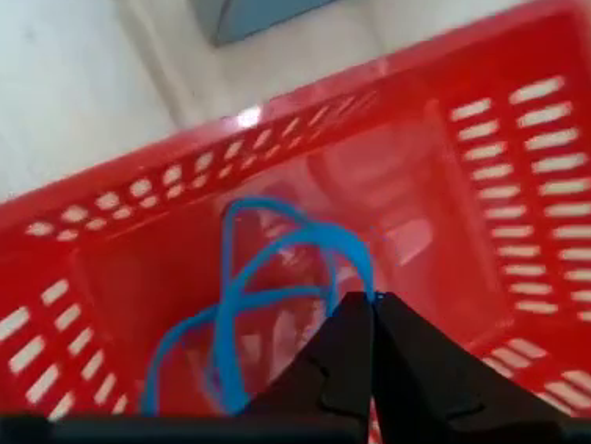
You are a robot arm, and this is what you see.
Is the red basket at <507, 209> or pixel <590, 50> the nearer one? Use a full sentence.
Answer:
In the depth comparison of the red basket at <507, 209> and pixel <590, 50>, the closer one is pixel <590, 50>.
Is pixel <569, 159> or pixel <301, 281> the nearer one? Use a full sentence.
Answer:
In the depth comparison of pixel <569, 159> and pixel <301, 281>, the closer one is pixel <569, 159>.
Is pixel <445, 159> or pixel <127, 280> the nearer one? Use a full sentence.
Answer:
In the depth comparison of pixel <445, 159> and pixel <127, 280>, the closer one is pixel <127, 280>.
